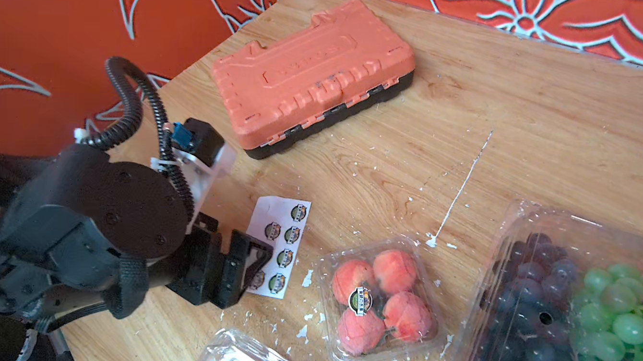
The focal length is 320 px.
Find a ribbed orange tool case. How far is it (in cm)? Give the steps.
Location: (292, 86)
Edges: (230, 114), (395, 33)
Size in the image = √((395 - 230)² + (114 - 33)²) = 184 px
Real size ≈ 26.0 cm
Distance from the camera = focal length × real size / size in the image = 320 × 26.0 / 184 = 45.2 cm
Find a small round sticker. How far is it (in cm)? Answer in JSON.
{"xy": [276, 282], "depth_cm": 36.2}
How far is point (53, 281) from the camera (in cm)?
18.3
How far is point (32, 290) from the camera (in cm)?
18.3
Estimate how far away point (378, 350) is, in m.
0.282
